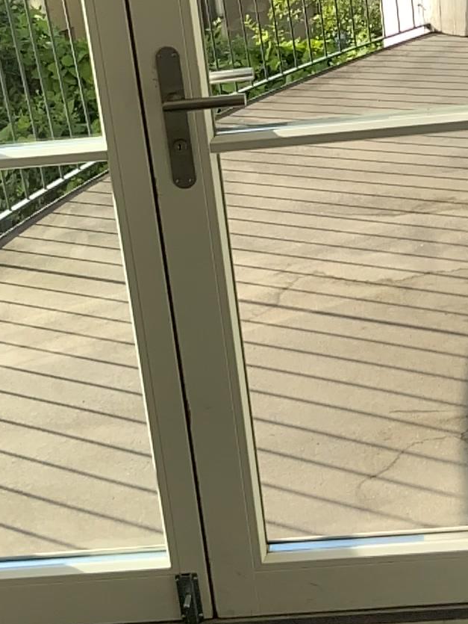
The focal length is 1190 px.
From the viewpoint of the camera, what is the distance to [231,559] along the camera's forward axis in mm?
2210

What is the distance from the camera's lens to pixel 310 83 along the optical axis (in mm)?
2032

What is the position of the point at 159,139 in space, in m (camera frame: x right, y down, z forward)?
(-0.12, -0.27, 1.90)

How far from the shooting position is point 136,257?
199 centimetres

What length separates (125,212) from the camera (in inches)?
77.5

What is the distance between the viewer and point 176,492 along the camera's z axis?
217cm

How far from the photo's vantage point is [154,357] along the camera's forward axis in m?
2.06

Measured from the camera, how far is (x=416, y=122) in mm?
1852

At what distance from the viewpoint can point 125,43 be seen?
72.6 inches

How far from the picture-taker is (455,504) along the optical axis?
2700mm
